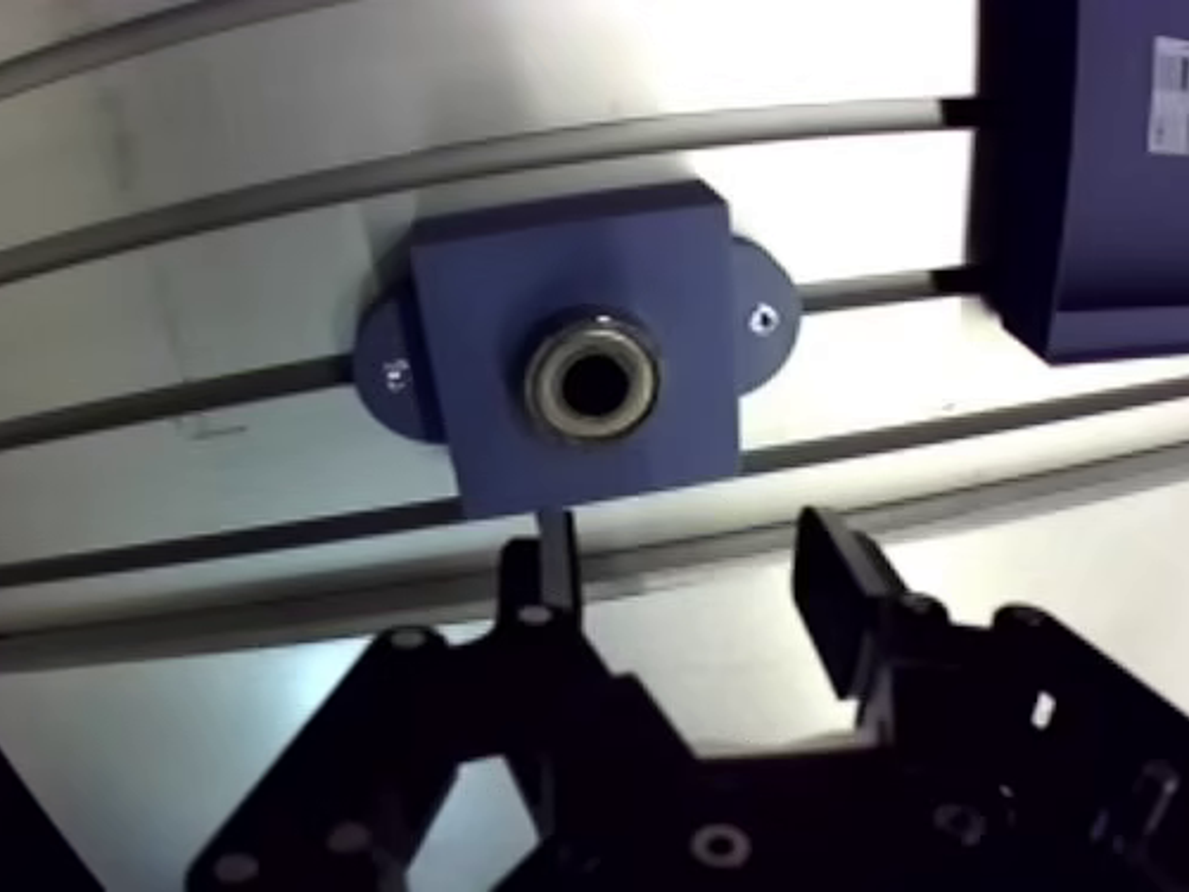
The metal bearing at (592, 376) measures 1.2 inches across.
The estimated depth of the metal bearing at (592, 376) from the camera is 8.5 inches.
